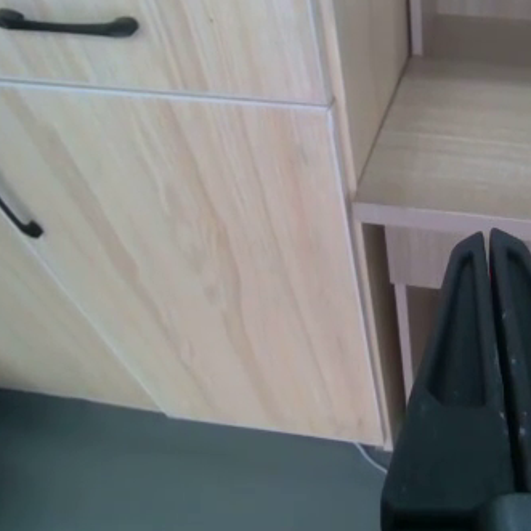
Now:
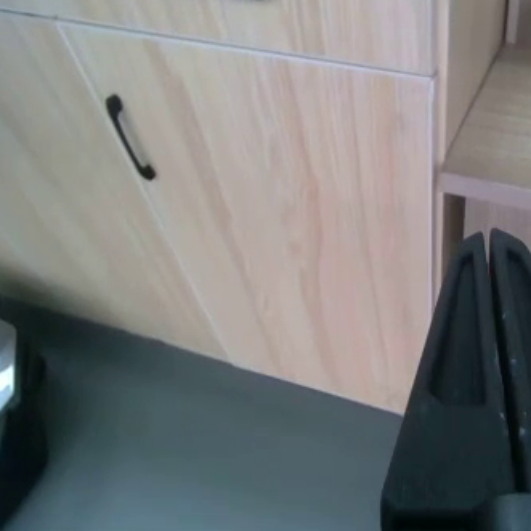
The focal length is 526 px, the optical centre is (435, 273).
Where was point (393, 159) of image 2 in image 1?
[302, 193]
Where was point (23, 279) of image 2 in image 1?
out of view
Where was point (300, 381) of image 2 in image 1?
[242, 423]
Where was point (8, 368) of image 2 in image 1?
out of view
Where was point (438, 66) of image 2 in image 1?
[334, 93]
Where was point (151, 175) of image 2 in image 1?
[37, 232]
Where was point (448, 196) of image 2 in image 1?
[366, 226]
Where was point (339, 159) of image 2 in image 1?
[243, 198]
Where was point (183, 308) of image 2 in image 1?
[101, 365]
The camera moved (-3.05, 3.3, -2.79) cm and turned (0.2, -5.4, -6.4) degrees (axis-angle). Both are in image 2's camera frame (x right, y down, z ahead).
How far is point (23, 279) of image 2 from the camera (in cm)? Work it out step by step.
In image 1: out of view, so can't triangulate
Estimated depth ≈ 103.9 cm
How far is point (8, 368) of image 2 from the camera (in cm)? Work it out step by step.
In image 1: out of view, so can't triangulate
Estimated depth ≈ 86.2 cm
